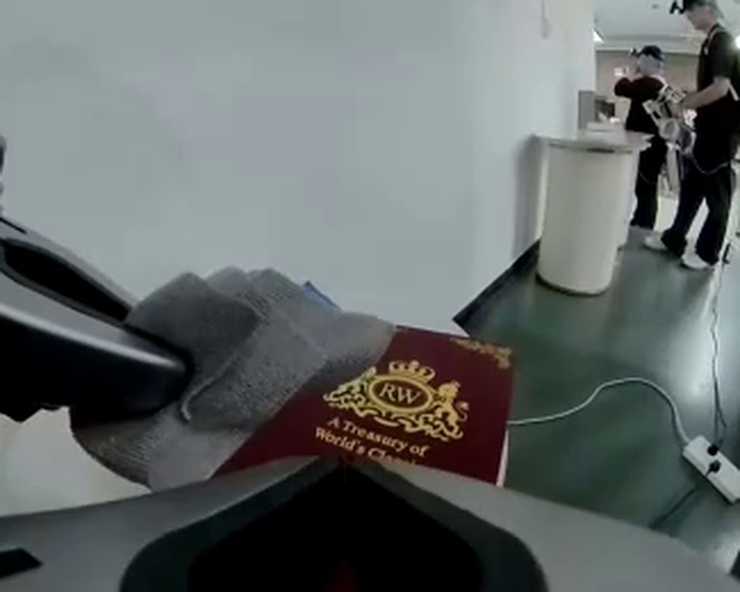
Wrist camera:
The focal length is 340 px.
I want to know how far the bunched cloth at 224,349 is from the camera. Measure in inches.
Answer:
about 5.3 in
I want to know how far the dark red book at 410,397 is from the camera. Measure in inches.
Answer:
about 9.3 in
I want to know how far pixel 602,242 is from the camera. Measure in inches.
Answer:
about 58.5 in
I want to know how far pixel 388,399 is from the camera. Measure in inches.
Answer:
about 9.2 in
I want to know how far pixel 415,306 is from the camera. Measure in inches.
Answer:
about 45.1 in
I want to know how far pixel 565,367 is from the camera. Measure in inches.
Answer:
about 47.1 in
